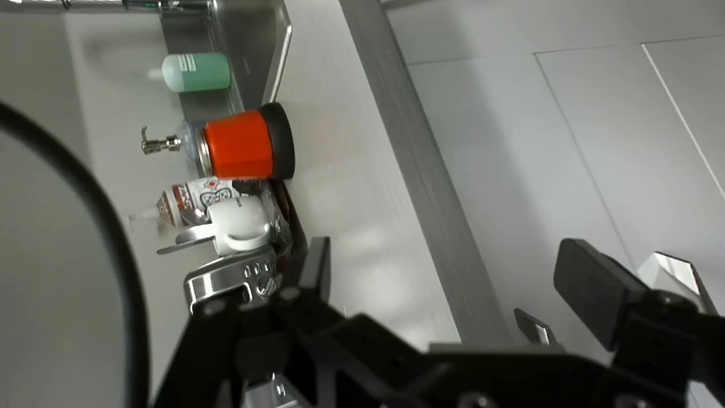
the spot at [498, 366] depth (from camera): 0.092 m
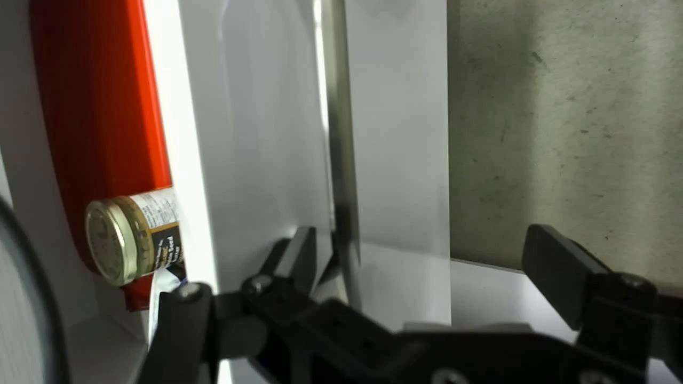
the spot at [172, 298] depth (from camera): 0.104 m
